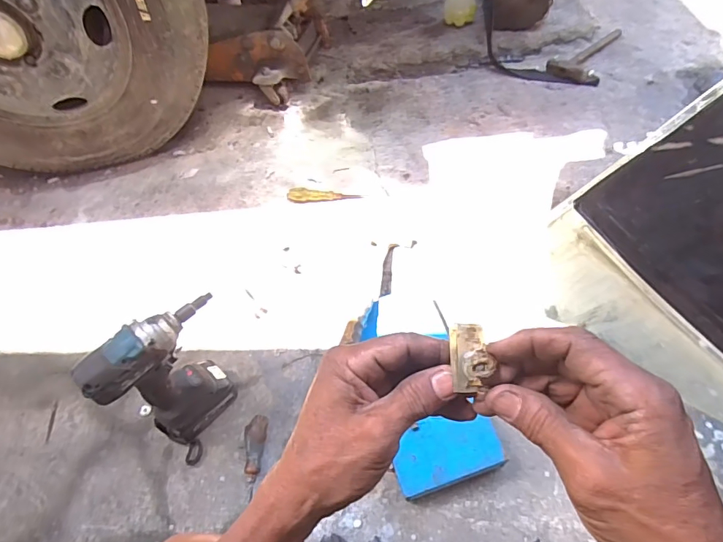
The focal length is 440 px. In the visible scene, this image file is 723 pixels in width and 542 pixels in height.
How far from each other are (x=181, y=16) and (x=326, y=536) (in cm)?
91.8

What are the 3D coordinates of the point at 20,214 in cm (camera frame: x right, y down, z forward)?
(-78.1, -13.0, 99.9)

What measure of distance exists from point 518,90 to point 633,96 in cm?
26.0

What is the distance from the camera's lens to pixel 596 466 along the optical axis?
0.207m

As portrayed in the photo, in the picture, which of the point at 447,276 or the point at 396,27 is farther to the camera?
the point at 396,27

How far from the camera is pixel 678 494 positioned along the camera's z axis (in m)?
0.198

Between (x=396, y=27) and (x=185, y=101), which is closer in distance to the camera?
(x=185, y=101)

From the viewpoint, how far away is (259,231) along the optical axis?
2.967 feet

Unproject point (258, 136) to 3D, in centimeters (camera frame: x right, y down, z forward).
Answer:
(-25.7, -33.5, 108.4)

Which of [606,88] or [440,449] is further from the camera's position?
[606,88]

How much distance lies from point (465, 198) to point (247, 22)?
27.01 inches

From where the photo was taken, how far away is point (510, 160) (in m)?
0.963

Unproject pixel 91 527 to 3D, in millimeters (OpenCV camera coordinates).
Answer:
(-387, 367, 627)

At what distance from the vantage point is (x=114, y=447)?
0.690 m

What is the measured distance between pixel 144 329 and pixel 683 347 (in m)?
0.579

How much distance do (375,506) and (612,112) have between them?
0.977 m

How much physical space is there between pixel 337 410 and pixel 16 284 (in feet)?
3.165

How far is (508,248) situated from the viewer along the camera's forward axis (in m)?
0.781

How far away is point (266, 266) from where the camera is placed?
0.849 m

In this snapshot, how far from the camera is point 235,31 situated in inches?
41.06

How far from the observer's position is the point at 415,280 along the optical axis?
31.76 inches

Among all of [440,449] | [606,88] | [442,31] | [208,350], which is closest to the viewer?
[440,449]

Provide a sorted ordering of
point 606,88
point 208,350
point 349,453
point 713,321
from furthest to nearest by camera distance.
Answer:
point 606,88 > point 208,350 > point 713,321 > point 349,453
